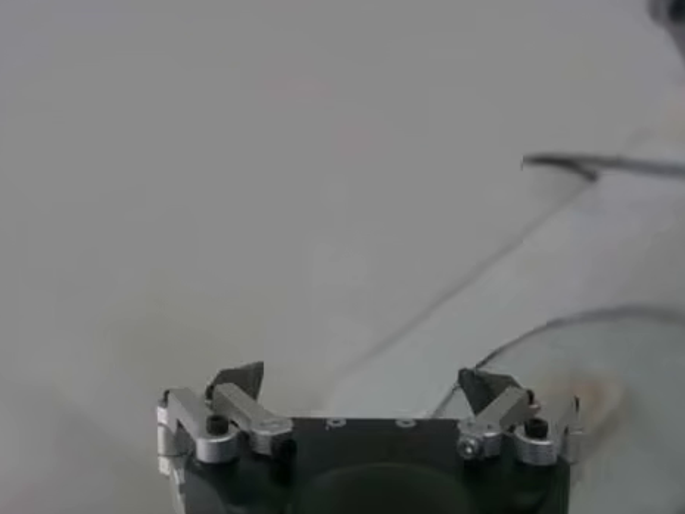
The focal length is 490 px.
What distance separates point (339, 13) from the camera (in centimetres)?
51.9

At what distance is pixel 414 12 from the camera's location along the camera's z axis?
1.727 ft

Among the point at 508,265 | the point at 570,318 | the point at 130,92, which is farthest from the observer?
the point at 508,265

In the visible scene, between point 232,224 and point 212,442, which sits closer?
point 212,442

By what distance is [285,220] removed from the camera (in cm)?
57.5

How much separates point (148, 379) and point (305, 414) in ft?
0.679

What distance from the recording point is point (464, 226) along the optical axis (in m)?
0.599

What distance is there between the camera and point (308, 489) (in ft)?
0.431

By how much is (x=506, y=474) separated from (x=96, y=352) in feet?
1.890

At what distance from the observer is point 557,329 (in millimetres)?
444

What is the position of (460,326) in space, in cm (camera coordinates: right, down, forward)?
(13.3, 7.8, 55.0)

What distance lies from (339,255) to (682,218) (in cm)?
35.3

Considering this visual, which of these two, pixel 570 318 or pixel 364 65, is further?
pixel 364 65

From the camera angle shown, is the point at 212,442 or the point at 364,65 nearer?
the point at 212,442

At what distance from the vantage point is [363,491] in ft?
0.421

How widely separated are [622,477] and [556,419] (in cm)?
20.1

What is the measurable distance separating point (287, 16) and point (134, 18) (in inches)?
6.22

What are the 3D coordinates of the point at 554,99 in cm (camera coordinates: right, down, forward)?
(25.0, -18.6, 57.2)

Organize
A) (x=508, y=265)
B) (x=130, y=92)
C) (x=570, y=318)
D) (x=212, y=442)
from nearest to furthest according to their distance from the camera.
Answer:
(x=212, y=442), (x=570, y=318), (x=130, y=92), (x=508, y=265)

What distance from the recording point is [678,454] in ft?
0.966

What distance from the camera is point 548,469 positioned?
0.145 m

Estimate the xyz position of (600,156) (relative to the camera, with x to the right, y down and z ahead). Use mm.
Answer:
(319, -124, 599)

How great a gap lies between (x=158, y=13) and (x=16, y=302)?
14.54 inches
